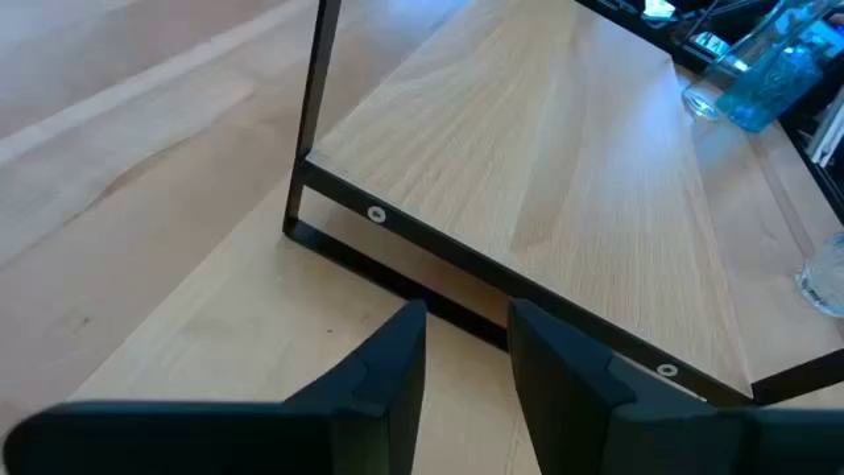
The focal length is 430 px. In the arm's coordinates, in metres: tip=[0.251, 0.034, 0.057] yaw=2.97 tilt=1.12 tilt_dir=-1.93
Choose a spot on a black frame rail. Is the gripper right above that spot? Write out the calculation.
Black frame rail: pixel (786, 384)
Spot straight below the gripper: (387, 410)
Gap right in the picture: about 0.136 m
Gap up in the picture: about 0.005 m
Picture right, in the arm's axes = (cos(yaw), sin(yaw)) = (cos(2.97), sin(2.97)) = (-0.985, 0.171)
Picture up, in the arm's axes = (-sin(yaw), cos(yaw)) = (-0.171, -0.985)
Move = gap right * picture right + gap up * picture up = 0.136 * (-0.985, 0.171) + 0.005 * (-0.171, -0.985) = (-0.135, 0.018) m
Target = tip + move = (0.251, 0.034) + (-0.135, 0.018) = (0.116, 0.052) m
Length of the move = sqrt((-0.135)^2 + 0.018^2) = 0.136 m
Lined up (within 0.02 m)? 0.136 >= 0.02, so no
